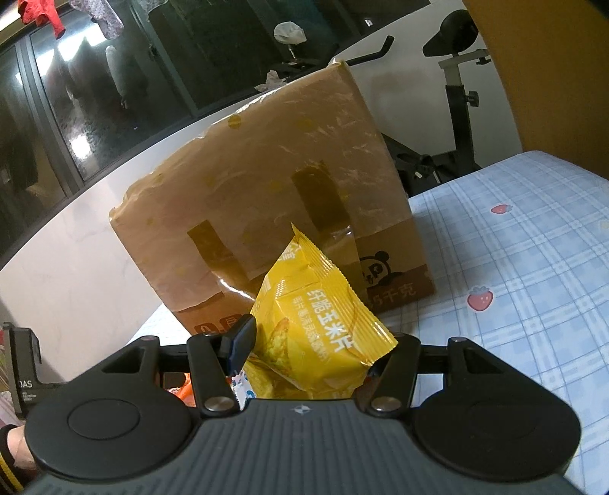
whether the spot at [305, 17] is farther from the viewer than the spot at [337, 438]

yep

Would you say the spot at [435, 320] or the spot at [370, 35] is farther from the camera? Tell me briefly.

My answer is the spot at [370, 35].

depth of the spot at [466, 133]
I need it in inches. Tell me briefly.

Depth: 31.6 inches.

